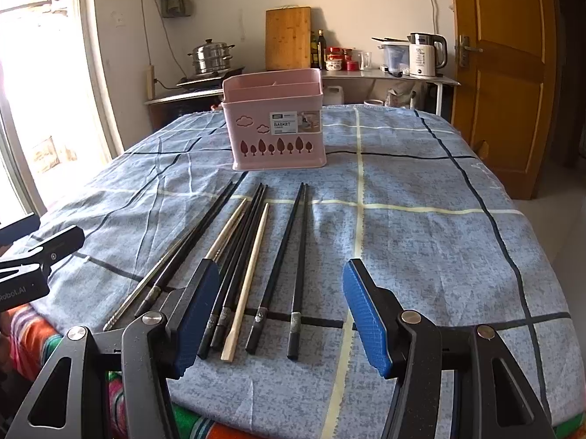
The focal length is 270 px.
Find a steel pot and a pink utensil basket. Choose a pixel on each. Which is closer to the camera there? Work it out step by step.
Steel pot: pixel (213, 56), depth ≈ 146.7 cm
Pink utensil basket: pixel (271, 109), depth ≈ 36.8 cm
Comparison: 36.8 < 146.7
Closer to the camera: pink utensil basket
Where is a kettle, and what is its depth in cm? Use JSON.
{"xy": [423, 44], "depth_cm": 103.0}
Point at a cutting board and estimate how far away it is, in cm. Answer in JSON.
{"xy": [286, 24], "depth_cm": 149.9}
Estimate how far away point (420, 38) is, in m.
1.025
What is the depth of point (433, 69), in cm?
107.6
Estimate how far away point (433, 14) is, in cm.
122.0
